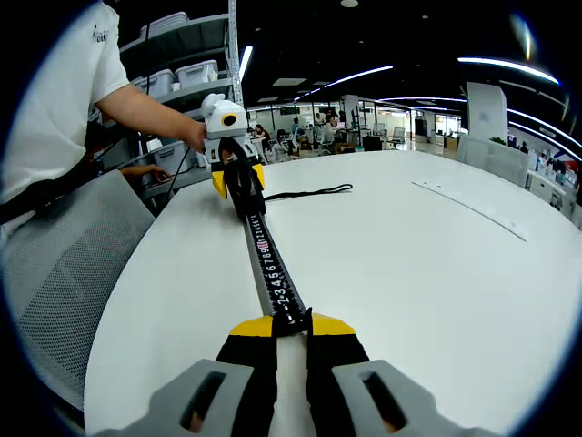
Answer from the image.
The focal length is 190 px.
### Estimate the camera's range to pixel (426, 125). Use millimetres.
About 4655 mm from the camera.

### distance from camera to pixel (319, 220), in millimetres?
About 266 mm.

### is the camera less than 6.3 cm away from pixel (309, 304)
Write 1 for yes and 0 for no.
0

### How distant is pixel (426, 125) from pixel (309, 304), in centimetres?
Around 715.7 cm, point to point.

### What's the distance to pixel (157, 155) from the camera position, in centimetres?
That's 105.2 cm.

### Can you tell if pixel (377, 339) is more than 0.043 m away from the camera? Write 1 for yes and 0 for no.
1

